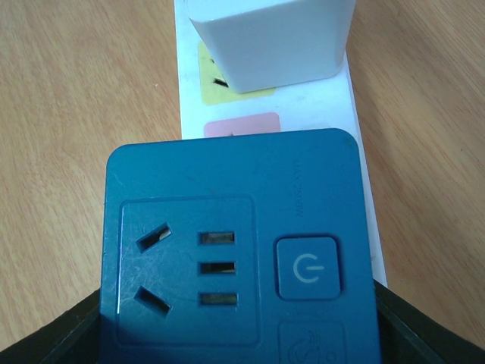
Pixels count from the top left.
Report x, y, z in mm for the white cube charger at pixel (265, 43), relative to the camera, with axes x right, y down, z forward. (8, -43, 93)
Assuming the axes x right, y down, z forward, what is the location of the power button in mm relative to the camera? (15, 21, 64)
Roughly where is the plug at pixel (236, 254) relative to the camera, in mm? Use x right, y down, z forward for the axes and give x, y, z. (-1, 17, 67)
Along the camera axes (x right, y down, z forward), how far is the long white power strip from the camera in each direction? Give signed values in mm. (-12, -31, 135)
